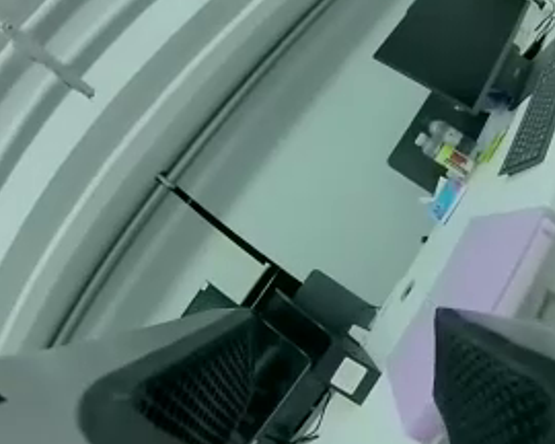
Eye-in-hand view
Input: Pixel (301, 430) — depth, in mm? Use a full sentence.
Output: Pixel (301, 430) sits 893 millimeters from the camera.
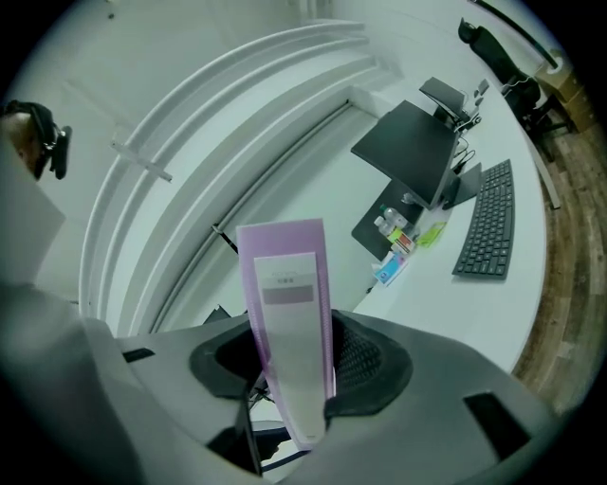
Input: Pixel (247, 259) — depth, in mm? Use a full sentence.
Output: Pixel (247, 259) sits 72 millimeters from the camera.
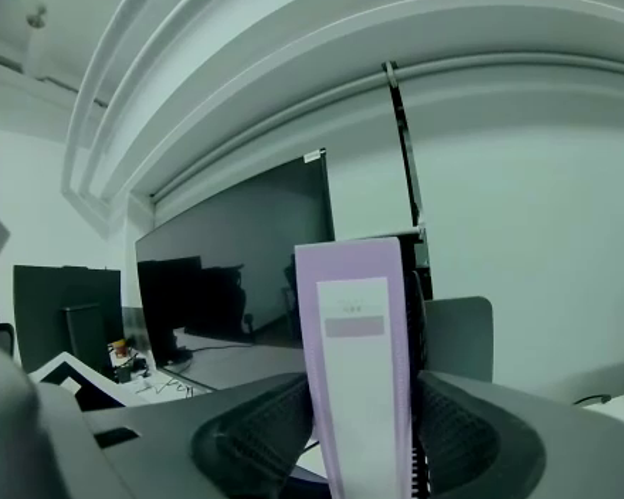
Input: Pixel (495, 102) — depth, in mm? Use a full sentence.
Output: Pixel (495, 102) sits 442 millimeters from the camera.
